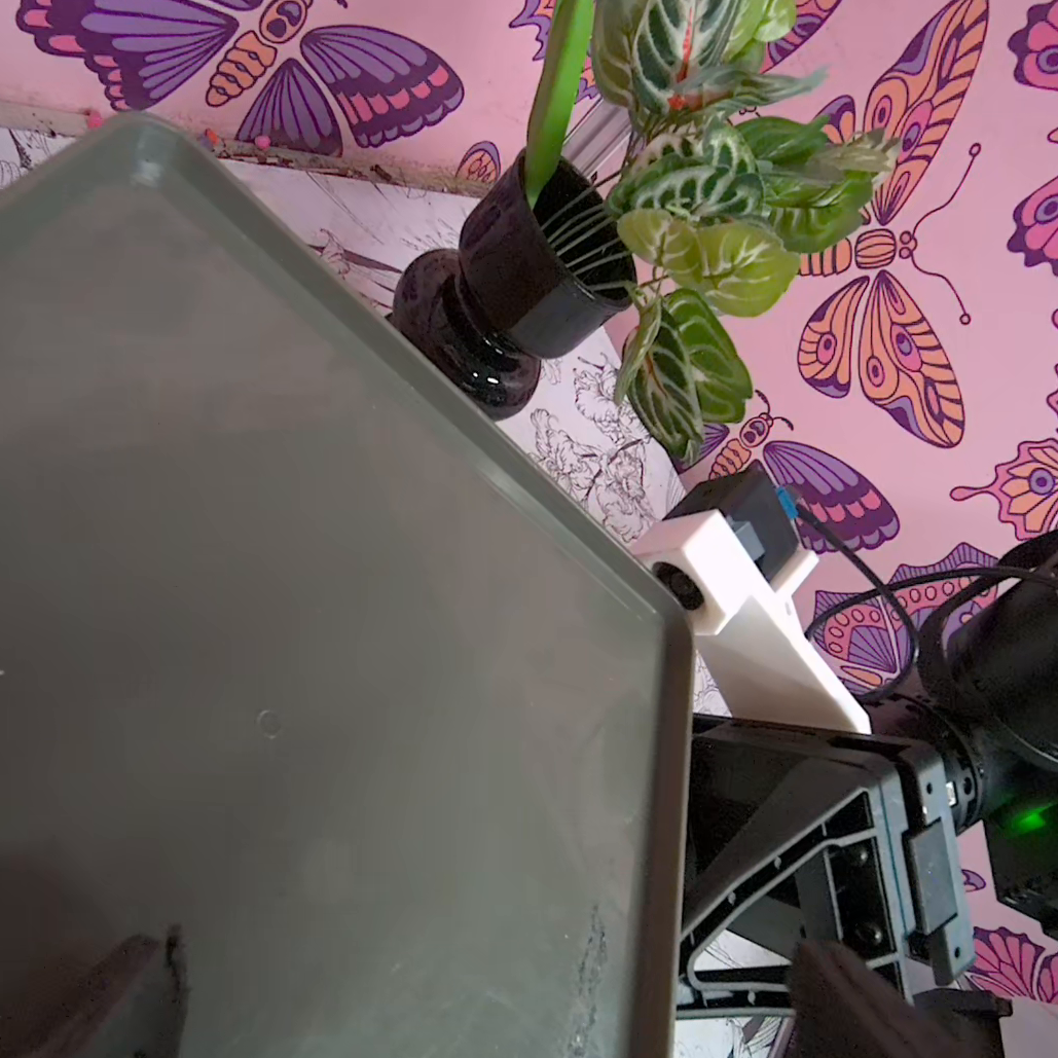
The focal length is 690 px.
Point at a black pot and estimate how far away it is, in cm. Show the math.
Position in the image: (490, 306)
Edges: (464, 225), (578, 342)
Size in pixels = sqrt((578 - 464)^2 + (342 - 225)^2) = 163 px
Actual size: about 8.3 cm
Depth = focal length * actual size / size in pixels = 690 * 8.3 / 163 = 35.1 cm
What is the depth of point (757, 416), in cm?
73.3
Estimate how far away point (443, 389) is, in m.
0.19
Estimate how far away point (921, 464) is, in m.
0.65
